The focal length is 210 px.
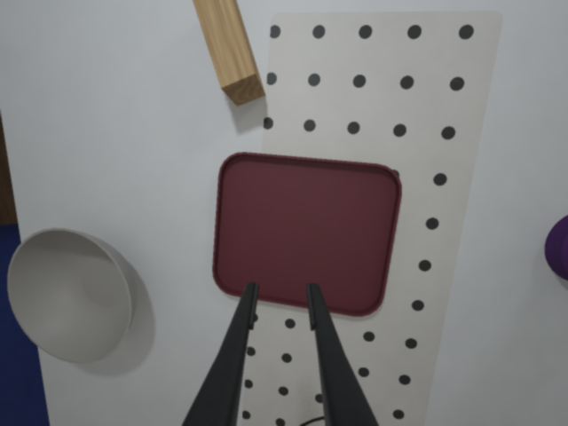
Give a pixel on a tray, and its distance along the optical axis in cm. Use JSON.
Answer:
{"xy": [305, 229], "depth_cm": 27.7}

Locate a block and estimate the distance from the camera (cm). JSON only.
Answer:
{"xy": [230, 50], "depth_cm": 21.8}

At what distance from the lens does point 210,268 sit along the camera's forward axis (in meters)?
0.30

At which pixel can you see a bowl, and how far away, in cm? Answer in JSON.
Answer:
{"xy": [72, 294], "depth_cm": 33.0}

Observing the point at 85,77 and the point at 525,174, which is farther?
the point at 85,77

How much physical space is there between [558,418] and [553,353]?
89mm

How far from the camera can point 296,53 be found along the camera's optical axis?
257 millimetres

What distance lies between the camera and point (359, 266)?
27.3 cm

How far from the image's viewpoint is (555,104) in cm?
23.0

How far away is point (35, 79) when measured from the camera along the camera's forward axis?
1.008 ft

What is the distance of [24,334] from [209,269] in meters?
1.67

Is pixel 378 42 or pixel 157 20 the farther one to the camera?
pixel 157 20

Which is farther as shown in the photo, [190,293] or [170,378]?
[170,378]

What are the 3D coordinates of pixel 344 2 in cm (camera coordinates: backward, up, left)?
(-24.5, 24.5, -7.1)

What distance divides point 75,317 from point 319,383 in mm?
380

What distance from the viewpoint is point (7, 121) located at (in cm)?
32.1

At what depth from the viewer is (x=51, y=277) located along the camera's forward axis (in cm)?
31.6

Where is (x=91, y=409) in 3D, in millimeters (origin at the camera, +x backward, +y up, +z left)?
(-363, -339, 331)

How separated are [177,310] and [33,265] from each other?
0.21 meters

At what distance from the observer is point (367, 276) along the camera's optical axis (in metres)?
0.27
